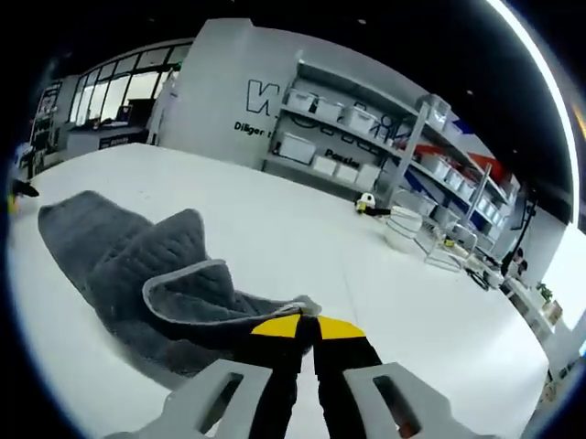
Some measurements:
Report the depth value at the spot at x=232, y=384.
5cm
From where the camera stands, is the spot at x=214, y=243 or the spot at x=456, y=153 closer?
The spot at x=214, y=243
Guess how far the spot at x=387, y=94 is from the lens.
160cm
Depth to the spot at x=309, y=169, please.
198cm
